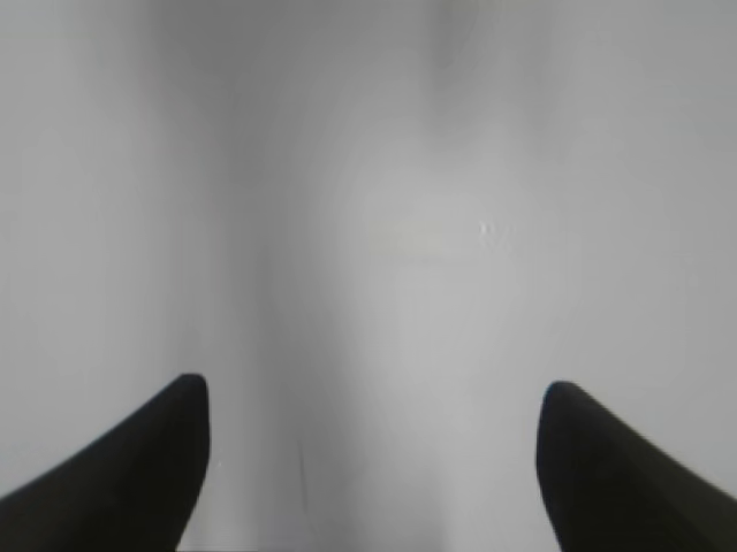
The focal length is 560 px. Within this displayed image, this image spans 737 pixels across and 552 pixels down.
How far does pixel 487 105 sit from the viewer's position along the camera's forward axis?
8.76 inches

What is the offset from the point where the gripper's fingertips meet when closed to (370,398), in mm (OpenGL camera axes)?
(-1, -36, -151)

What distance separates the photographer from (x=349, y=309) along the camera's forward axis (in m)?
0.256

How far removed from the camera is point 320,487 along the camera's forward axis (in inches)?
11.47

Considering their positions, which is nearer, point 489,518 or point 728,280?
point 728,280

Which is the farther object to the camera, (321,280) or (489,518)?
(489,518)

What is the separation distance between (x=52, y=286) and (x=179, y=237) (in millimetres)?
65

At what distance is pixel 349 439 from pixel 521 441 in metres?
0.083

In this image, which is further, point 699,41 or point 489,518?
point 489,518

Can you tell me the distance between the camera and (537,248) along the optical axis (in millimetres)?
242

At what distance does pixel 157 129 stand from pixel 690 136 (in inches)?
8.34

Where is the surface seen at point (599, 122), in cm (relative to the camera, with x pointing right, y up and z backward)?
(9.0, 5.3, -22.3)

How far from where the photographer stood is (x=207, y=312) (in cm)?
26.0

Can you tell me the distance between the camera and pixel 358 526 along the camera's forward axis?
11.76 inches

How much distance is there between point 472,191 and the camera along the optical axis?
235mm

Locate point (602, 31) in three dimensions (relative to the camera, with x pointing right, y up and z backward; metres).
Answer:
(0.087, 0.084, -0.212)

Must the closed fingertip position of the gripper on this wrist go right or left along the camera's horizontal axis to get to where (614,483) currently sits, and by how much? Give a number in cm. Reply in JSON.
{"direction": "right", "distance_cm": 3.6}

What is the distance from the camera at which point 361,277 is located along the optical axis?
0.821 ft

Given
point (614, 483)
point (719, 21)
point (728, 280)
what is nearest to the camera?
point (614, 483)

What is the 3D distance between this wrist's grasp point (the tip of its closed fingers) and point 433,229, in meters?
0.131

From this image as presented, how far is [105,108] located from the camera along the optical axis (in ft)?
0.755

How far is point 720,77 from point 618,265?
0.081 m

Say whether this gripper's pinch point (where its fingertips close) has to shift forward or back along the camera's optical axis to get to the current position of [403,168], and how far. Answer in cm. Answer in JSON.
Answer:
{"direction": "forward", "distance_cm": 11.2}

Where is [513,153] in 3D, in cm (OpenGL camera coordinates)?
(5.8, 4.2, -22.8)

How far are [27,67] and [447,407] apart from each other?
232mm

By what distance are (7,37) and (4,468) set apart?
216mm

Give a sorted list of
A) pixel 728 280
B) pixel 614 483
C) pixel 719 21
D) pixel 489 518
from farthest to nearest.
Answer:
pixel 489 518 → pixel 728 280 → pixel 719 21 → pixel 614 483
